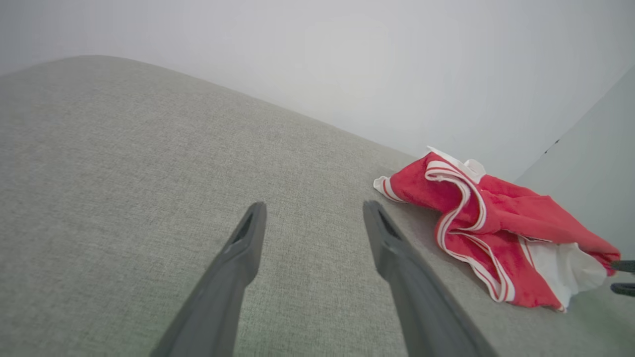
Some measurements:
**Estimate the camera's range to the spot at pixel (427, 298). In cm, please. No need to be exact. Answer in JSON.**
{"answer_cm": 6}

**Let me check the distance from the pale wall at (347, 59) to the garment at (496, 223). In cm, please. No need to be exact. Answer in JSON.**
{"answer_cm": 39}

**Would the garment at (496, 223) be more than 11 centimeters from the camera in this shot? Answer in JSON.**
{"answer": true}

